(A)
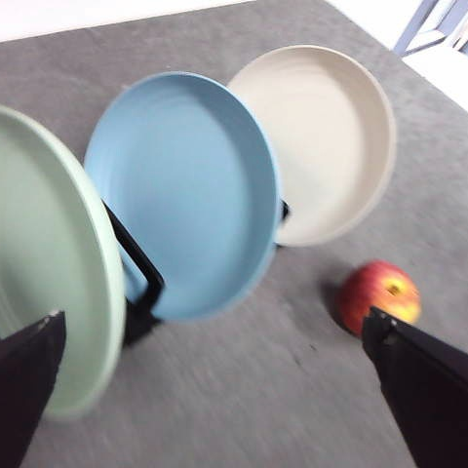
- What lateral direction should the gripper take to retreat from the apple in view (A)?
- Left
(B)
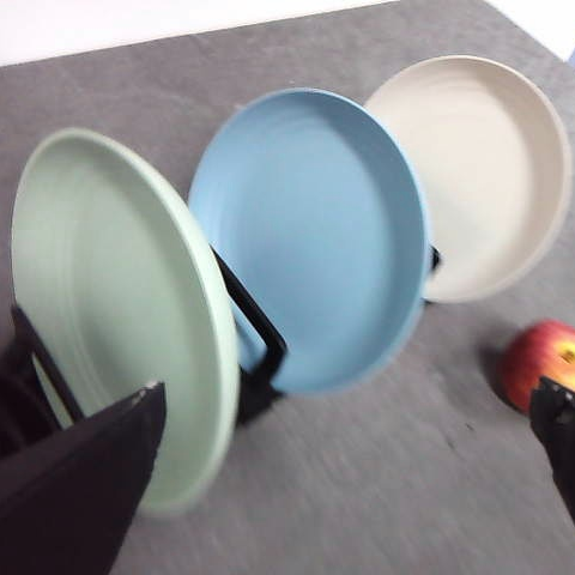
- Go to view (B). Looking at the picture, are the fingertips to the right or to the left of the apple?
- Left
